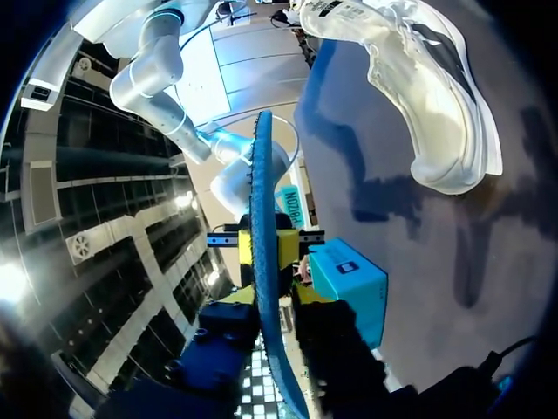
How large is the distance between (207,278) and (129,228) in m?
3.923

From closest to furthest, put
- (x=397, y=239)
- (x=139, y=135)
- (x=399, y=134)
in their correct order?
1. (x=399, y=134)
2. (x=397, y=239)
3. (x=139, y=135)

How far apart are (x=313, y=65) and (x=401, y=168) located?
46.4cm

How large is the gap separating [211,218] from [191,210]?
4.912 meters

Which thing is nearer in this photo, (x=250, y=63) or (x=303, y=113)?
(x=303, y=113)

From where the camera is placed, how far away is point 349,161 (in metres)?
0.476

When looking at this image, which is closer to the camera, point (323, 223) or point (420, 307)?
point (420, 307)

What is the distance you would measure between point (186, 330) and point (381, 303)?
669.1cm

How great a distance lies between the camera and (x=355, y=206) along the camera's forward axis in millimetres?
511

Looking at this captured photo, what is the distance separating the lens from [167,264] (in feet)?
16.288

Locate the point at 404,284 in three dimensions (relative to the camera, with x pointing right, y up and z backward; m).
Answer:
(0.276, -0.153, -0.311)

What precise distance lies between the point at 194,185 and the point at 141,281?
384.4cm

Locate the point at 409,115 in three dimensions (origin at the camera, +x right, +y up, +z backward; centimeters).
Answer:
(13.1, 9.8, -12.9)

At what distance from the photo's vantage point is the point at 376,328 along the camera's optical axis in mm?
403

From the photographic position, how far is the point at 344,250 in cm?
59.8

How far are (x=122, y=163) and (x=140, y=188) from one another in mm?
992

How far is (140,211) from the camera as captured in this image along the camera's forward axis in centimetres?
424.9

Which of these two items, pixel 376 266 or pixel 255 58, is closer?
pixel 376 266

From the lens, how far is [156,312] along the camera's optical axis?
12.937ft

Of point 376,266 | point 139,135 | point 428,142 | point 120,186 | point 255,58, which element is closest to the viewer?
point 428,142

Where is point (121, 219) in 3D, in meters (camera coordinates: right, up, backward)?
(-4.073, -0.149, -3.545)

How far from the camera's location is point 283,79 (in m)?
1.842

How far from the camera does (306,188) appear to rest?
1991 millimetres
